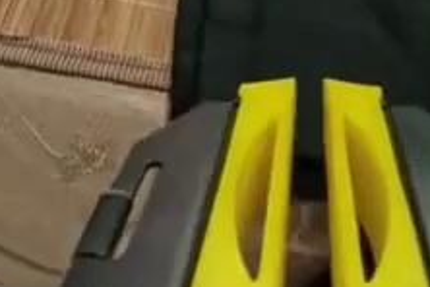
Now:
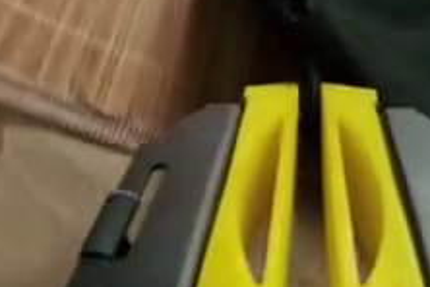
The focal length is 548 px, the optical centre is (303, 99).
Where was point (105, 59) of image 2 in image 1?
out of view
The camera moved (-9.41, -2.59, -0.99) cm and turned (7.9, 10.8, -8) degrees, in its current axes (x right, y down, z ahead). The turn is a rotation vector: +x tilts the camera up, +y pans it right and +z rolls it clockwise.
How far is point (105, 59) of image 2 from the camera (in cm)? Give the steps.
In image 1: out of view, so can't triangulate
Depth ≈ 23.1 cm
